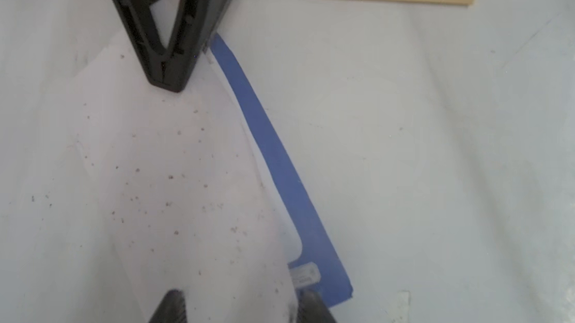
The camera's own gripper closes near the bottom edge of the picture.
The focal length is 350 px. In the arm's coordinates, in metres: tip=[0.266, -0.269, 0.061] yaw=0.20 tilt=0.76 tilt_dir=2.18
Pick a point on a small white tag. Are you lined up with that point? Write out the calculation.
Small white tag: pixel (304, 274)
Going straight down, the gripper lands at: (288, 273)
Offset right in the image ≈ 0.006 m
Offset up in the image ≈ 0.000 m
Image right, in the arm's axes = (cos(yaw), sin(yaw)) = (cos(0.20), sin(0.20)) = (0.980, 0.199)
Image up, in the arm's axes = (-sin(yaw), cos(yaw)) = (-0.199, 0.980)
Move = offset right * image right + offset up * image up = 0.006 * (0.980, 0.199) + 0.000 * (-0.199, 0.980) = (0.006, 0.001) m
Goal = tip + move = (0.266, -0.269) + (0.006, 0.001) = (0.272, -0.268) m
Length of the move = sqrt(0.006^2 + 0.001^2) = 0.006 m
Lined up (within 0.02 m)? 0.006 < 0.02, so yes
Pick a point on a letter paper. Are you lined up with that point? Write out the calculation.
Letter paper: pixel (182, 177)
Going straight down, the gripper lands at: (288, 273)
Offset right in the image ≈ -0.051 m
Offset up in the image ≈ 0.037 m
Image right, in the arm's axes = (cos(yaw), sin(yaw)) = (cos(0.20), sin(0.20)) = (0.980, 0.199)
Image up, in the arm's axes = (-sin(yaw), cos(yaw)) = (-0.199, 0.980)
Move = offset right * image right + offset up * image up = -0.051 * (0.980, 0.199) + 0.037 * (-0.199, 0.980) = (-0.057, 0.026) m
Goal = tip + move = (0.266, -0.269) + (-0.057, 0.026) = (0.209, -0.243) m
Length of the move = sqrt((-0.057)^2 + 0.026^2) = 0.063 m
Lined up (within 0.02 m)? 0.063 >= 0.02, so no
